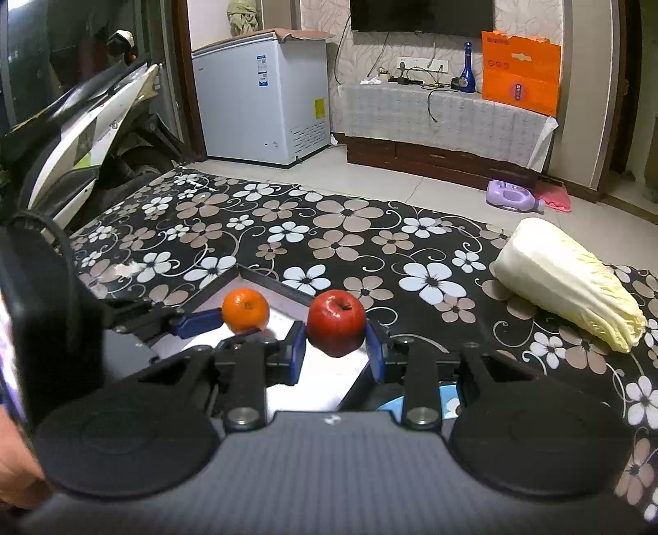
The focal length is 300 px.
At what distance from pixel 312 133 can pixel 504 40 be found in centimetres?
137.6

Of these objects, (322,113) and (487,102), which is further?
(322,113)

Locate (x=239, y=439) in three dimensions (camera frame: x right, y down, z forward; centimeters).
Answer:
(-1.8, 3.5, 4.8)

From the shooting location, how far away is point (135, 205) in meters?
0.551

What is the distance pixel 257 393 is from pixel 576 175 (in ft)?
7.206

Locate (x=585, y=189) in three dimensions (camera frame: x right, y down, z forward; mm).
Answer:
(1645, -414, 1464)

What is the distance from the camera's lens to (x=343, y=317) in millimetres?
133

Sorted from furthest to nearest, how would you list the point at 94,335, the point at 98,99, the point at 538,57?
the point at 538,57, the point at 98,99, the point at 94,335

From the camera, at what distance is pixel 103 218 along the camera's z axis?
518 millimetres

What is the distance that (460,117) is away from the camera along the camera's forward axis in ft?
4.522

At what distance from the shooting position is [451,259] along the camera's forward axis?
1.196 feet

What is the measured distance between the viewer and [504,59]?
42.95 inches

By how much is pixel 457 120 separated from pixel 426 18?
76.4cm

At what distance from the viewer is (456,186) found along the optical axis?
1597 millimetres

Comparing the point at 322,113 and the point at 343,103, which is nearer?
the point at 343,103

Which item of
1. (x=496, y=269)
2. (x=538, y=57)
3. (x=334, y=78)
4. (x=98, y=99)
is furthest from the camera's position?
(x=334, y=78)

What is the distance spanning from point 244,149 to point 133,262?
5.739 ft

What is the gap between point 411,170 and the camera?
5.624 ft

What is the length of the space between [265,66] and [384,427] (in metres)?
1.884

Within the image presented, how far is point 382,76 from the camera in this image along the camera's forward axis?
1.784 metres

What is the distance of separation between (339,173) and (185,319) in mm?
1667

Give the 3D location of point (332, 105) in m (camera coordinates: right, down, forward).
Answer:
(-0.011, -1.087, 2.073)

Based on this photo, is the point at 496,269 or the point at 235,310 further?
the point at 496,269
